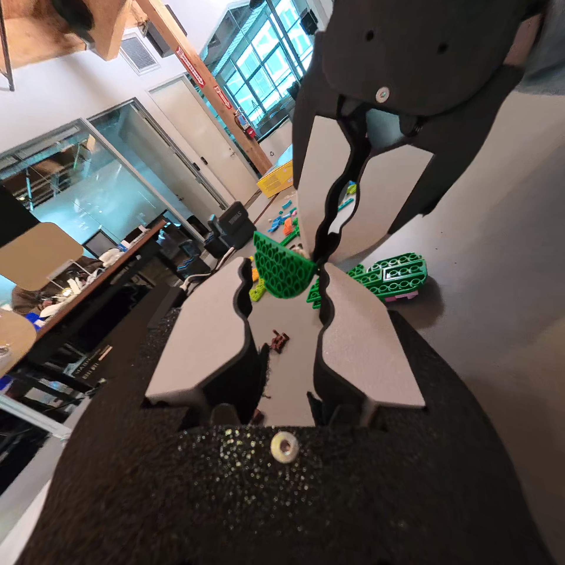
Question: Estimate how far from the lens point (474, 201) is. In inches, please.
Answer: ~8.8in

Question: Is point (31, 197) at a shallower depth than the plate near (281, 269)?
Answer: no

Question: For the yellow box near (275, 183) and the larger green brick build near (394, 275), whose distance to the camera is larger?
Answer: the yellow box

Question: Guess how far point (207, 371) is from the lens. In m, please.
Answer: ~0.068m

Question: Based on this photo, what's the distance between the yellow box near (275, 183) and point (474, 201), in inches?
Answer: ~23.0in

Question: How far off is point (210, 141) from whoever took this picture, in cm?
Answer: ~467.4cm

